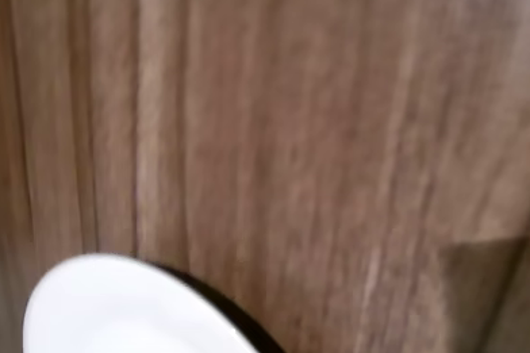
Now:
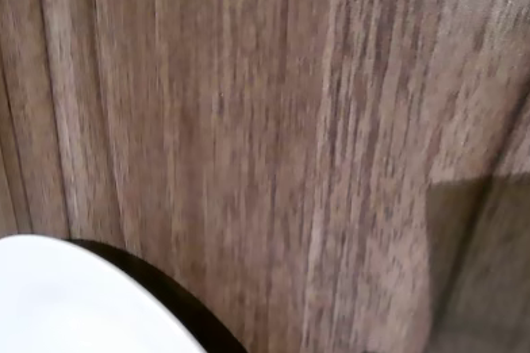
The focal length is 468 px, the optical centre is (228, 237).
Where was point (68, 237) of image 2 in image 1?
[136, 258]
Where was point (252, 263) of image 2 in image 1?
[311, 289]
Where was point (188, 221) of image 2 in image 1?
[253, 249]
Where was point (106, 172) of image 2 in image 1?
[178, 203]
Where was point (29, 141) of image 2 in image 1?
[105, 171]
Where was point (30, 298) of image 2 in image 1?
[91, 311]
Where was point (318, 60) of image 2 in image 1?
[386, 123]
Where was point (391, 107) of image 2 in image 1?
[448, 166]
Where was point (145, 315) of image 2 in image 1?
[208, 332]
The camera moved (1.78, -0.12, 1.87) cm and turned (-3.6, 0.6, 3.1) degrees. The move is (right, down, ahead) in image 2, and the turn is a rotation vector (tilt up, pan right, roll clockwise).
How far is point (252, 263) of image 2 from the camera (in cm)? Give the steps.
Same point in image 1: (311, 289)
Lens distortion: small
Corrected for the turn = (311, 289) rotated by (3.6, -0.6, -3.1) degrees = (307, 255)
Shift in x = 307 - 252 = 55 px
Pixels from centre = 307 - 228 = 79 px
Depth = (focal length * move right - pixels from centre * move ahead) / shift = (468 * 1.78 - 79 * 1.87) / 55 = (833.04 - 147.73) / 55 = 685.31 / 55 = 12.5 cm
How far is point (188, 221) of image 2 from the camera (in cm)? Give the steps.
Same point in image 1: (253, 249)
Lens distortion: small
Corrected for the turn = (253, 249) rotated by (3.6, -0.6, -3.1) degrees = (248, 218)
Shift in x = 248 - 188 = 60 px
Pixels from centre = 248 - 228 = 20 px
Depth = (focal length * move right - pixels from centre * move ahead) / shift = (468 * 1.78 - 20 * 1.87) / 60 = (833.04 - 37.4) / 60 = 795.64 / 60 = 13.3 cm
